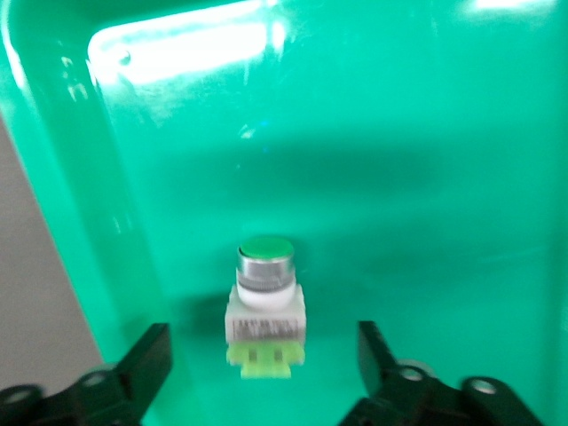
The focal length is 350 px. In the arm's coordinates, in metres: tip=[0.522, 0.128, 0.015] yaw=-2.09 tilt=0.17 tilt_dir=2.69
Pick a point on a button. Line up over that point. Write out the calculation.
Button: pixel (265, 306)
Spot straight below the gripper: (265, 346)
Gap right in the image ≈ 0.001 m
Gap up in the image ≈ 0.022 m
Image right, in the arm's axes = (cos(yaw), sin(yaw)) = (cos(-2.09), sin(-2.09)) = (-0.496, -0.868)
Image up, in the arm's axes = (-sin(yaw), cos(yaw)) = (0.868, -0.496)
Move = gap right × image right + gap up × image up = 0.001 × (-0.496, -0.868) + 0.022 × (0.868, -0.496) = (0.019, -0.012) m
Goal = tip + move = (0.522, 0.128) + (0.019, -0.012) = (0.541, 0.116) m
Length of the move = √(0.019² + (-0.012)²) = 0.022 m
Lined up to begin with (within 0.02 m)? 0.022 ≥ 0.02, so no
